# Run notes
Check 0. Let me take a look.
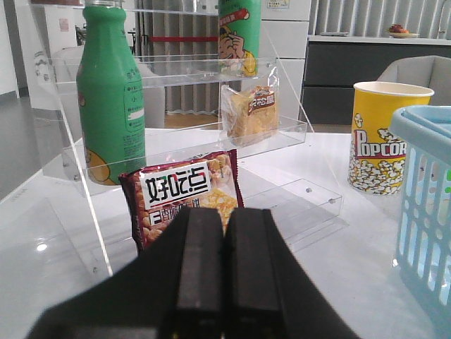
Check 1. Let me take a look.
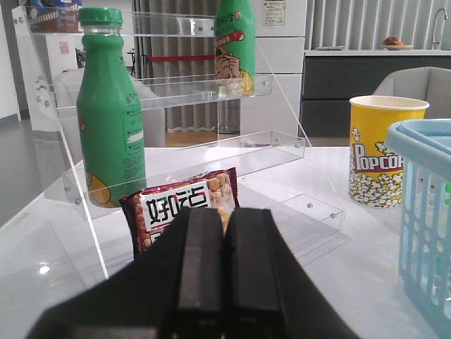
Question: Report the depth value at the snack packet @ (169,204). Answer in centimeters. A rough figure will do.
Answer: About 36 cm

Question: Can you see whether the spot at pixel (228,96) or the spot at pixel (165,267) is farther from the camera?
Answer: The spot at pixel (228,96)

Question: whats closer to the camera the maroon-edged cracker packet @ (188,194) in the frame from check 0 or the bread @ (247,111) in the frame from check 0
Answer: The maroon-edged cracker packet

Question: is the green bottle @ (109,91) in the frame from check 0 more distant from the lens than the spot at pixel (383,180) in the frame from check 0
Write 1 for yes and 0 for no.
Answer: 0

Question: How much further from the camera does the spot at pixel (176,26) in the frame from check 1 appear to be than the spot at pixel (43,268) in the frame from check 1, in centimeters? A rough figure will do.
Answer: About 10 cm

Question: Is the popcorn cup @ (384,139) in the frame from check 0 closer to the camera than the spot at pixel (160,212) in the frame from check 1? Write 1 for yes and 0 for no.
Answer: 0

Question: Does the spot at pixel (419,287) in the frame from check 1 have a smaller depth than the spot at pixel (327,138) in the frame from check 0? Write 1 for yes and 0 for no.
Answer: 1

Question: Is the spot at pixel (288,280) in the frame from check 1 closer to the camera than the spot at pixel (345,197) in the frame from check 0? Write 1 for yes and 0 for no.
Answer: 1

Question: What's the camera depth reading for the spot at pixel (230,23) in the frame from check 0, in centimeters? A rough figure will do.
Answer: About 51 cm

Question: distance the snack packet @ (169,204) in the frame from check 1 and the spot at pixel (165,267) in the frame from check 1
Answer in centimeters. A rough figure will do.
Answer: About 29 cm

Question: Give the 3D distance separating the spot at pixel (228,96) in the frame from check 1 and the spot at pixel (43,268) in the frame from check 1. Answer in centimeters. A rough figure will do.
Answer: About 34 cm

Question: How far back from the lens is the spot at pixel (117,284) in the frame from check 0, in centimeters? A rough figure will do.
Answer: About 7 cm

